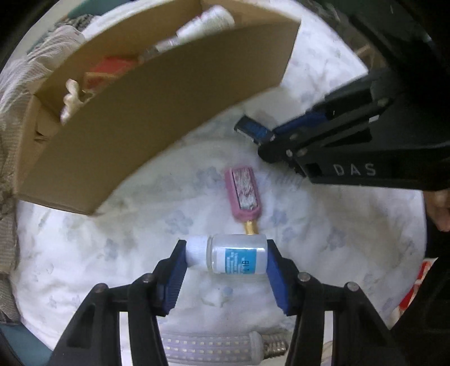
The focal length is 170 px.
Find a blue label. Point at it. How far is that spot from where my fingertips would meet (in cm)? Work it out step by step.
Where the fingertips would meet: pixel (225, 243), depth: about 13.1 cm
Blue label: pixel (239, 261), depth: about 10.4 cm
Ahead = object depth - fingertip depth = 10.4 - 13.1 = -2.7 cm
Right of the fingertips: about 0.9 cm
Down from the fingertips: about 0.5 cm
Straight-line distance = sqrt(ahead^2 + right^2 + down^2) = sqrt((-2.7)^2 + 0.9^2 + 0.5^2) = 2.9 cm
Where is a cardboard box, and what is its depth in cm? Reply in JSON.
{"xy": [175, 98], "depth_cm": 10.9}
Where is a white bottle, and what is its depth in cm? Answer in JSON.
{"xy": [221, 253], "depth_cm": 10.6}
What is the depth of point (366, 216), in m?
0.140
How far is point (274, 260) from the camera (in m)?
0.092
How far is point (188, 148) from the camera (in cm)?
15.7
